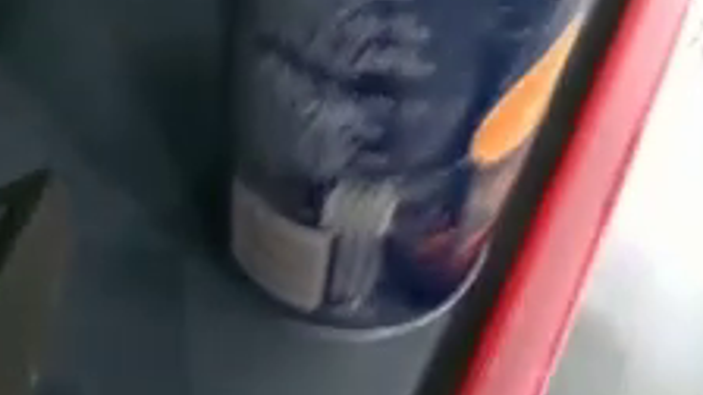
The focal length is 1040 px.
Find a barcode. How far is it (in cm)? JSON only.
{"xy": [277, 249], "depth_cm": 21.5}
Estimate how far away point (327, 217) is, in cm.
19.5
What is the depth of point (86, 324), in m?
0.234
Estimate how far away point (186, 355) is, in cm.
23.3
